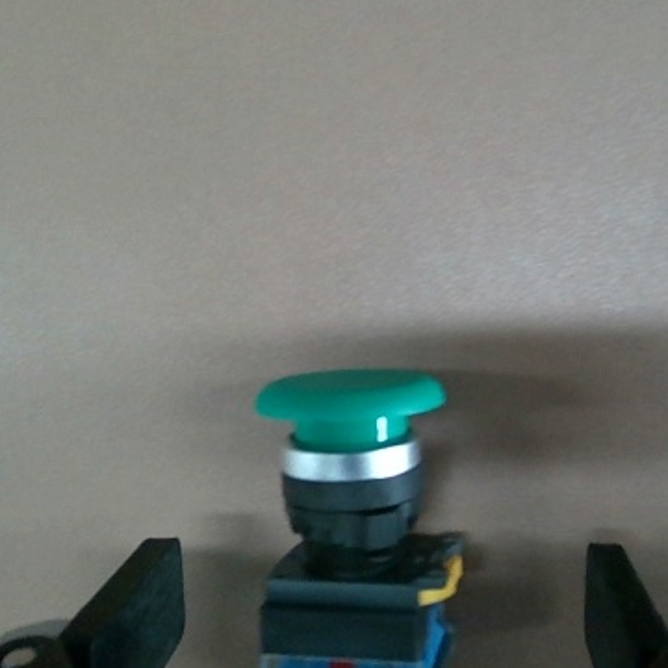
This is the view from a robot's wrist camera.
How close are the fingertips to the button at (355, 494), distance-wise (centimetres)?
3.2 centimetres
